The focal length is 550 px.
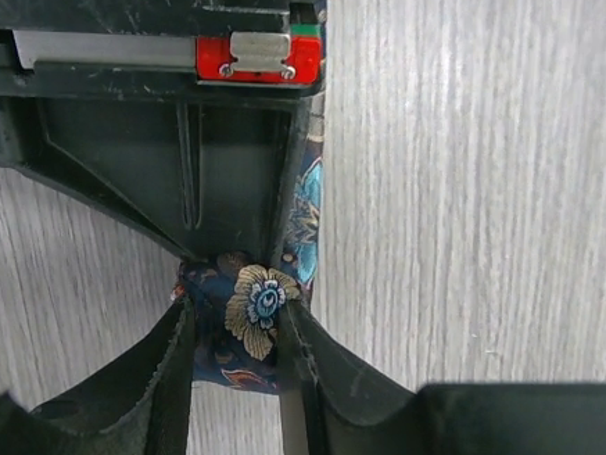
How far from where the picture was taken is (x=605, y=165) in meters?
0.180

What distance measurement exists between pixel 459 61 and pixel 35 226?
0.462ft

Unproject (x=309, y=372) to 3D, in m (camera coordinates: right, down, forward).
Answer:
(0.001, 0.024, 0.091)

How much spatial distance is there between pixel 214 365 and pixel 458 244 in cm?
9.0

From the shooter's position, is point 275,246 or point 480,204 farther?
point 480,204

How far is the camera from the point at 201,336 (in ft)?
0.454

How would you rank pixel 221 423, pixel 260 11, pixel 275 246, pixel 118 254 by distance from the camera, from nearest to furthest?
pixel 260 11 < pixel 275 246 < pixel 118 254 < pixel 221 423

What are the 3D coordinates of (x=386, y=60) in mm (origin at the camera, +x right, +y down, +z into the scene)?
(24, -49, 165)

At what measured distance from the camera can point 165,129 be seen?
0.116 m

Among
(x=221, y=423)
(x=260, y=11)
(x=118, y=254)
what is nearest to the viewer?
(x=260, y=11)

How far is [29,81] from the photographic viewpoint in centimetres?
8.9

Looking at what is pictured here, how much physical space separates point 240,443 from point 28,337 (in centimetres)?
8.4

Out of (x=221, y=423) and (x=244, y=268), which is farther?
(x=221, y=423)

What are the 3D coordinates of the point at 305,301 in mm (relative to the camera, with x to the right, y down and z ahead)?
(1, 21, 152)

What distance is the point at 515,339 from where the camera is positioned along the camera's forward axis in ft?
0.635

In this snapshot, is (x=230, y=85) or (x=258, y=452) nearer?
(x=230, y=85)

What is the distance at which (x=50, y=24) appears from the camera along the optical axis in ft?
0.252

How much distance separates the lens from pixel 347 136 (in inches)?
6.68

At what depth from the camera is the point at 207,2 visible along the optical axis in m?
0.077

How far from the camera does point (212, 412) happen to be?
0.625ft

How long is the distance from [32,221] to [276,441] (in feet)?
0.376

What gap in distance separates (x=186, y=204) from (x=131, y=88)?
4.2cm

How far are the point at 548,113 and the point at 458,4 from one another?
0.044 meters
